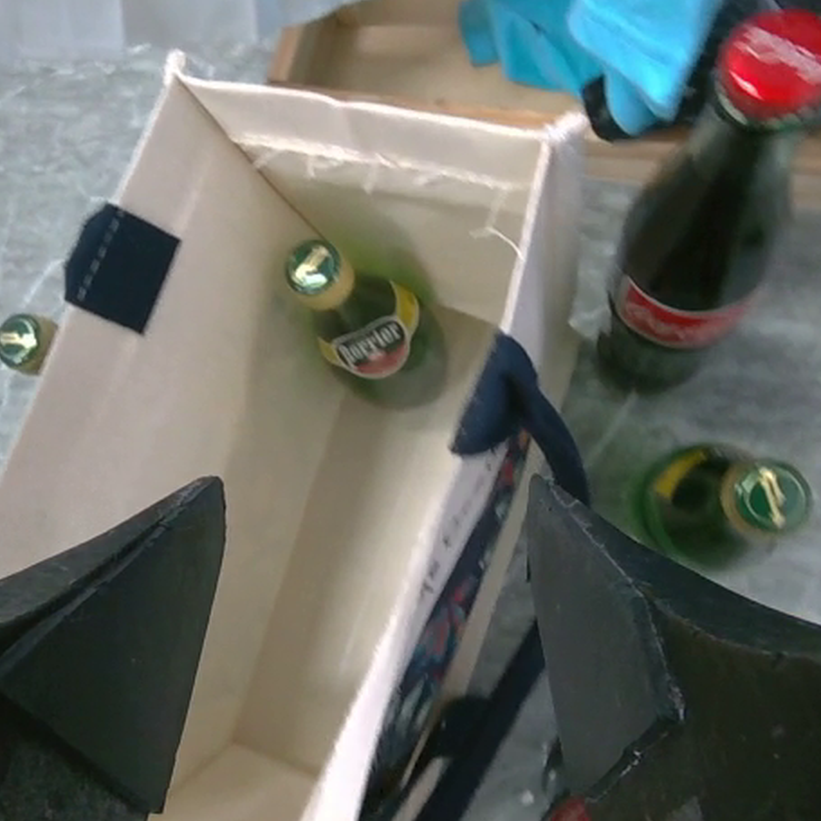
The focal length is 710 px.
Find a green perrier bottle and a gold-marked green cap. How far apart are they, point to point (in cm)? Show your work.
Green perrier bottle: pixel (379, 340), depth ≈ 35.5 cm
Gold-marked green cap: pixel (24, 340), depth ≈ 32.6 cm
Offset in the image plane ≈ 16.4 cm
Depth offset = 35.5 - 32.6 = 2.9 cm
Total distance = √(offset in the image plane² + depth offset²) = √(16.4² + 2.9²) = 16.7 cm
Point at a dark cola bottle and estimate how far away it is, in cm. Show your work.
Pixel: (704, 222)
Opposite edges: (657, 173), (782, 226)
Size in pixels = √((782 - 657)² + (226 - 173)²) = 136 px
True size ≈ 4.6 cm
Distance from the camera = focal length × true size / size in pixels = 710 × 4.6 / 136 = 24.0 cm
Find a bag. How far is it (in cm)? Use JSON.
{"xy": [368, 553], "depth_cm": 45.9}
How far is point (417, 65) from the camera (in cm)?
50.9
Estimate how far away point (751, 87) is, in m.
0.175
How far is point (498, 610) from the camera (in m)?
0.438
